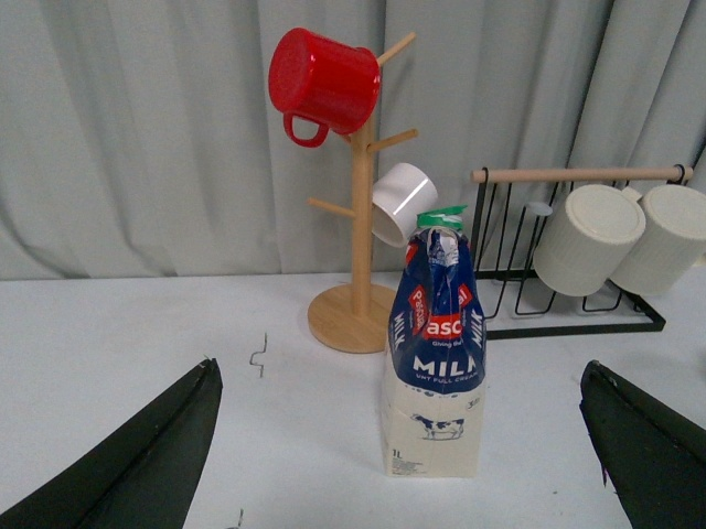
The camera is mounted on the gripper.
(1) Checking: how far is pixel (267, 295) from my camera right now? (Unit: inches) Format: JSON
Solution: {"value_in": 22.6}
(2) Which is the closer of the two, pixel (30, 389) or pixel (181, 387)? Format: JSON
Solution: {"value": "pixel (181, 387)"}
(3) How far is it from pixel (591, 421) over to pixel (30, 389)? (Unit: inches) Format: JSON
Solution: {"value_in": 20.3}
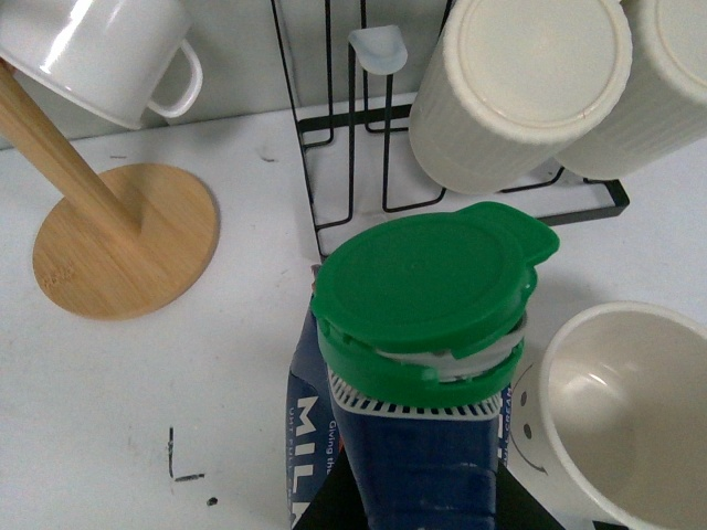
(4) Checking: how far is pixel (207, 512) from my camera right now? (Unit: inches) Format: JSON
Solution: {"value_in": 9.3}
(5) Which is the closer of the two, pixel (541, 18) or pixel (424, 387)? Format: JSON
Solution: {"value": "pixel (424, 387)"}
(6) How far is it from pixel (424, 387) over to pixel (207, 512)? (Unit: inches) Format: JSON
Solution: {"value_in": 9.0}
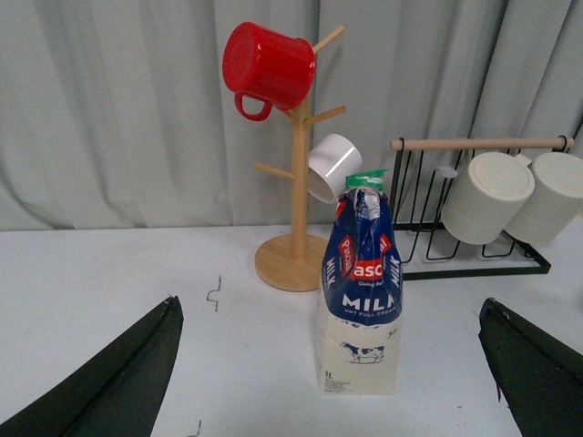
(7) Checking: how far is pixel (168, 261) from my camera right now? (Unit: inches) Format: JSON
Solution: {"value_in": 21.1}
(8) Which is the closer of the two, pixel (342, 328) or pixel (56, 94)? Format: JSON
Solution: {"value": "pixel (342, 328)"}
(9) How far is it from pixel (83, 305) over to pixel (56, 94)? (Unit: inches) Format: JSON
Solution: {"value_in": 10.7}
